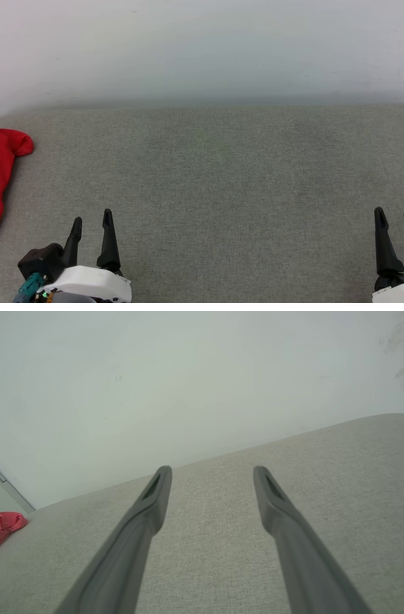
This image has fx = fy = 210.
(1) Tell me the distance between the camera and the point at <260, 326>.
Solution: Roughly 505 millimetres from the viewpoint.
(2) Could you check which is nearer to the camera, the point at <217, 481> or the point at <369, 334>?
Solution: It's the point at <217, 481>.
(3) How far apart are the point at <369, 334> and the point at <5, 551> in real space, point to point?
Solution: My estimate is 1014 millimetres.
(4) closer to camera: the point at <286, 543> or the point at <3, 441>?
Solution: Pretty sure it's the point at <286, 543>.
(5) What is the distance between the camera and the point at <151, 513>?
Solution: Roughly 84 millimetres from the viewpoint.
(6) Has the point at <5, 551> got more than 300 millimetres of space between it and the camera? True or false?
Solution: True.
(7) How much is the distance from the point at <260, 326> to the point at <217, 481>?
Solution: approx 417 millimetres
